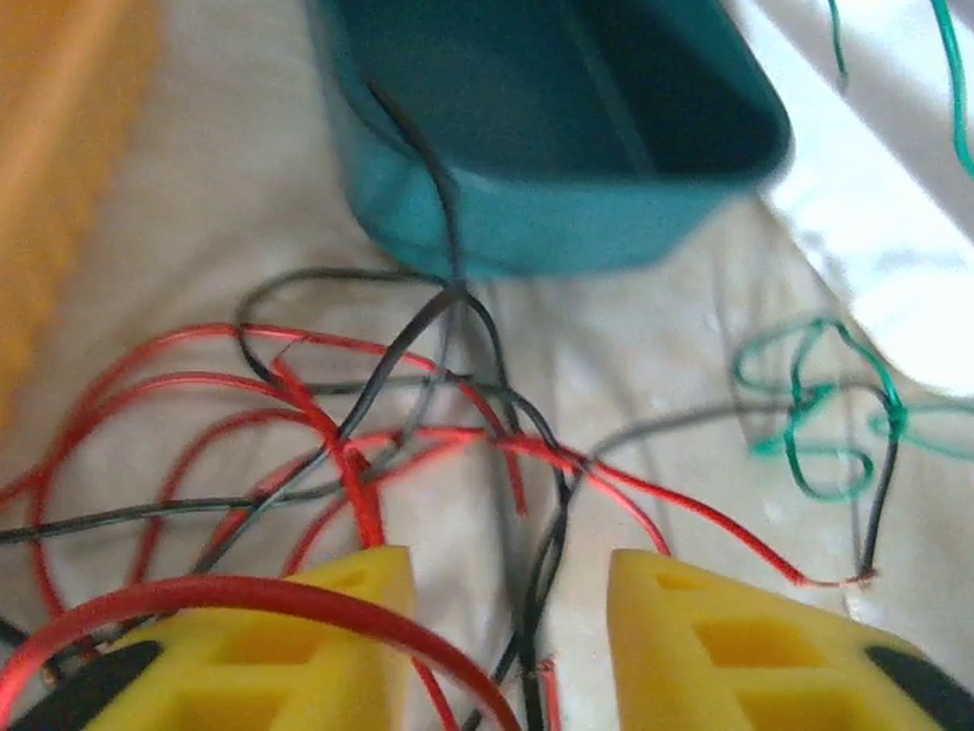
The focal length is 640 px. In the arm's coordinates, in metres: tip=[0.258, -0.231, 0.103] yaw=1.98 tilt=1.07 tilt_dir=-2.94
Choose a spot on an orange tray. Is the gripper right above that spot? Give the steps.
Orange tray: pixel (81, 20)
Where the gripper would land: (393, 656)
Gap right in the picture ≈ -0.105 m
Gap up in the picture ≈ 0.132 m
Picture right, in the arm's axes = (cos(yaw), sin(yaw)) = (cos(1.98), sin(1.98)) = (-0.398, 0.917)
Picture up, in the arm's axes = (-sin(yaw), cos(yaw)) = (-0.917, -0.398)
Move = gap right · picture right + gap up · picture up = -0.105 · (-0.398, 0.917) + 0.132 · (-0.917, -0.398) = (-0.079, -0.149) m
Target = tip + move = (0.258, -0.231) + (-0.079, -0.149) = (0.179, -0.380) m
Distance to move = √((-0.079)² + (-0.149)²) = 0.169 m
Lined up (within 0.02 m)? 0.169 ≥ 0.02, so no
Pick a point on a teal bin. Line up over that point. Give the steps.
Teal bin: pixel (589, 94)
Where the gripper would land: (393, 656)
Gap right in the picture ≈ 0.066 m
Gap up in the picture ≈ 0.246 m
Picture right, in the arm's axes = (cos(yaw), sin(yaw)) = (cos(1.98), sin(1.98)) = (-0.398, 0.917)
Picture up, in the arm's axes = (-sin(yaw), cos(yaw)) = (-0.917, -0.398)
Move = gap right · picture right + gap up · picture up = 0.066 · (-0.398, 0.917) + 0.246 · (-0.917, -0.398) = (-0.252, -0.037) m
Target = tip + move = (0.258, -0.231) + (-0.252, -0.037) = (0.006, -0.268) m
Distance to move = √((-0.252)² + (-0.037)²) = 0.255 m
Lined up before moving (within 0.02 m)? 0.255 ≥ 0.02, so no
